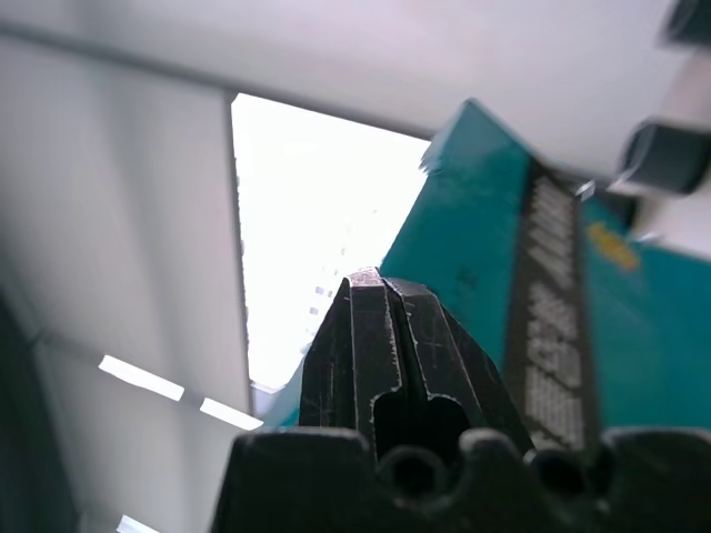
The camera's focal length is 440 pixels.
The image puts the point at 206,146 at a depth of 48.4 inches.
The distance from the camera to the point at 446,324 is 2.9 inches.
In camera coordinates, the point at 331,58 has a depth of 37.3 inches.
